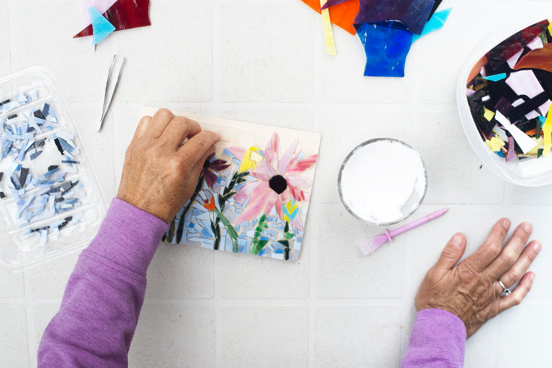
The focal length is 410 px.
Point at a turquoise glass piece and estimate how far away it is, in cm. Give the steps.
Location: (99, 26)
Endpoints: (93, 6), (103, 38)
Span in pixels = sqrt((103 - 93)**2 + (38 - 6)**2) = 34 px
Real span ~ 4.2 cm
Distance = focal length * real span / span in pixels = 410 * 4.2 / 34 = 50.6 cm
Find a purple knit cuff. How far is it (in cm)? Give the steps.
Location: (128, 236)
Endpoints: (99, 230), (159, 242)
Span in pixels = sqrt((159 - 99)**2 + (242 - 230)**2) = 61 px
Real span ~ 7.0 cm
Distance = focal length * real span / span in pixels = 410 * 7.0 / 61 = 47.0 cm
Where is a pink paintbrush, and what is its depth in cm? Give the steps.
Location: (394, 233)
Endpoints: (360, 249), (447, 208)
Span in pixels = sqrt((447 - 360)**2 + (249 - 208)**2) = 96 px
Real span ~ 12.7 cm
Distance = focal length * real span / span in pixels = 410 * 12.7 / 96 = 54.2 cm
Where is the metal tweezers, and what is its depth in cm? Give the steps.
Location: (112, 92)
Endpoints: (98, 131), (116, 55)
Span in pixels = sqrt((116 - 98)**2 + (131 - 55)**2) = 78 px
Real span ~ 10.1 cm
Distance = focal length * real span / span in pixels = 410 * 10.1 / 78 = 53.1 cm
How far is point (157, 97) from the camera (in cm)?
52.8
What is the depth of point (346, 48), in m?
0.52
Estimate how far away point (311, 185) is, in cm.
53.3
